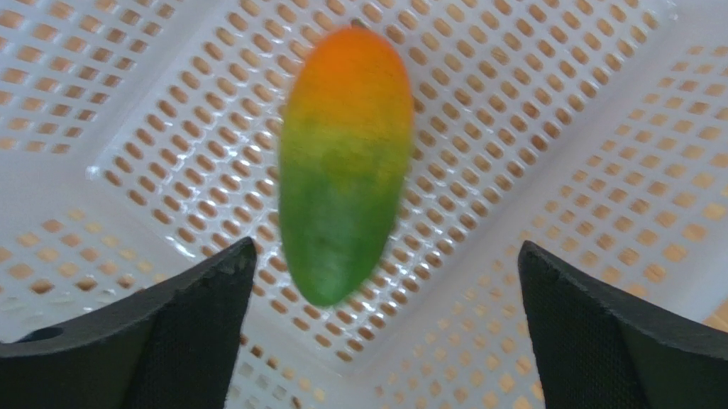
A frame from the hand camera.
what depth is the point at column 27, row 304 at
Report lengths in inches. around 7.4 in
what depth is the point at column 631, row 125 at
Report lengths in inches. around 8.6 in
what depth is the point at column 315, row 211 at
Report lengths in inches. around 7.3 in
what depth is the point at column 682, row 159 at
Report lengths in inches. around 7.4 in
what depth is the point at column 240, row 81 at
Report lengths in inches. around 9.4 in
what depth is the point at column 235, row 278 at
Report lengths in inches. around 5.2 in
